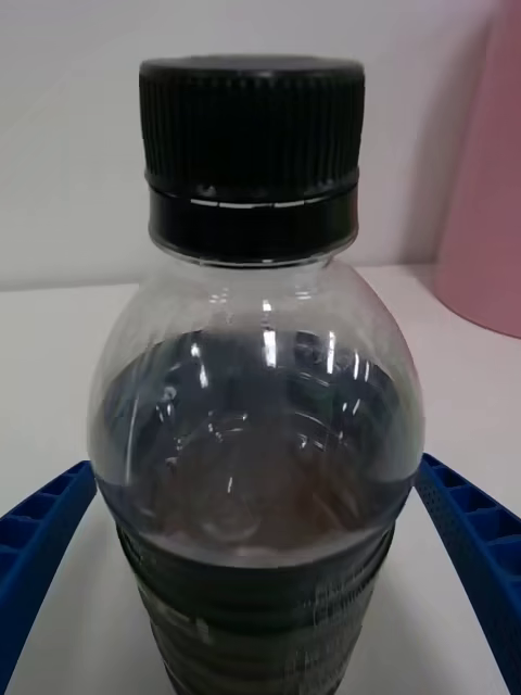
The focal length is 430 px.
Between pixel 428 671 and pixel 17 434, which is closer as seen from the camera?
pixel 428 671

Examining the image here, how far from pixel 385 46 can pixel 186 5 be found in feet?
0.49

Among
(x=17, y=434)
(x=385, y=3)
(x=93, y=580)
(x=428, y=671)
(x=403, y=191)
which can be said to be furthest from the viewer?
(x=403, y=191)

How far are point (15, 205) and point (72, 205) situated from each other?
0.05 meters

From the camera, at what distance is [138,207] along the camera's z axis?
1.216ft

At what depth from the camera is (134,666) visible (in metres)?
0.15

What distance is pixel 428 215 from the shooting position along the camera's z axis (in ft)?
1.34

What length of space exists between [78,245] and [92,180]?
6.1 cm

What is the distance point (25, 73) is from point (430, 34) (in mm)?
303

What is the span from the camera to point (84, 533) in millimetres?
195

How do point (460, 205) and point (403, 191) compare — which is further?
point (403, 191)

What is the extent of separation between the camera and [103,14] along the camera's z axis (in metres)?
0.29

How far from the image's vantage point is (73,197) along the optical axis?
14.15 inches

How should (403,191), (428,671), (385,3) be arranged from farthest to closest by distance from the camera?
(403,191)
(385,3)
(428,671)

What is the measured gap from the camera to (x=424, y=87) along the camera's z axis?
0.34m

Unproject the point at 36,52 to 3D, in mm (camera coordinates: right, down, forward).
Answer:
(-158, -211, 300)

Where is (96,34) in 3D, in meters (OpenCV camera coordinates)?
(-0.115, -0.222, 0.297)

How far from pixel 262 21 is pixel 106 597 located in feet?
1.21

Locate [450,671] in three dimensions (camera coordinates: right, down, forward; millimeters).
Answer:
(68, 114, 150)

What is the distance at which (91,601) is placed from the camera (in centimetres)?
17.0

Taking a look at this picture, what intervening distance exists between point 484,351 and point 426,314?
2.40 inches

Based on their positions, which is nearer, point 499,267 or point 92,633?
point 92,633

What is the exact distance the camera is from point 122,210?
36.9 centimetres
